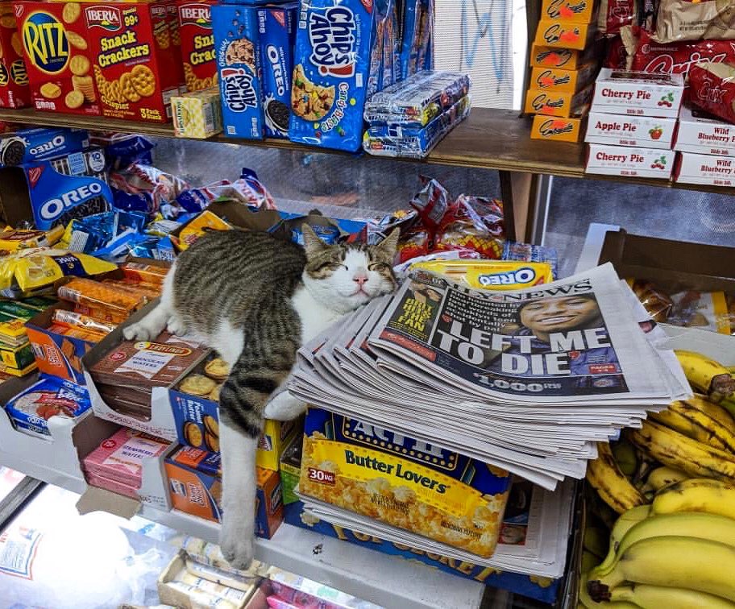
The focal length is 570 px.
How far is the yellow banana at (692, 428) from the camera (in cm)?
98.2
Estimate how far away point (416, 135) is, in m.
1.214
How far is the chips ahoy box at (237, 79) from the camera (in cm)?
128.0
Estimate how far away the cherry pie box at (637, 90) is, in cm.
103.7
